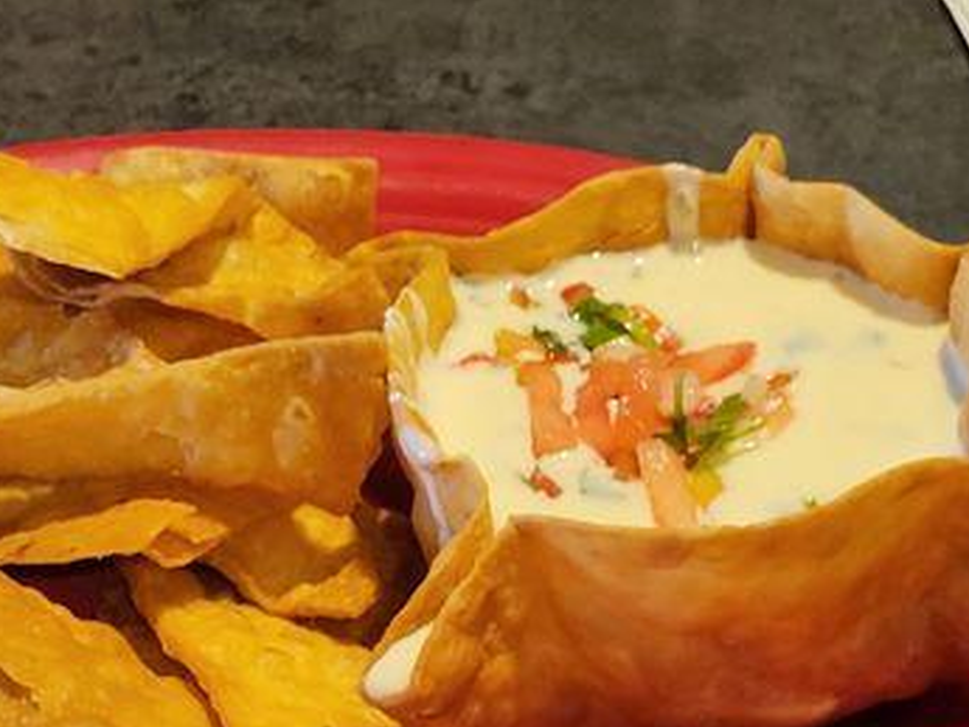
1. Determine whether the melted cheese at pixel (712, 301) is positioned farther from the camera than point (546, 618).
yes
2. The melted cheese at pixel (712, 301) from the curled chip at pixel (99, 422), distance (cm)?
Close to 12.9cm.
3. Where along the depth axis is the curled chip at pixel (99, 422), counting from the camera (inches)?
The depth is 21.1in.
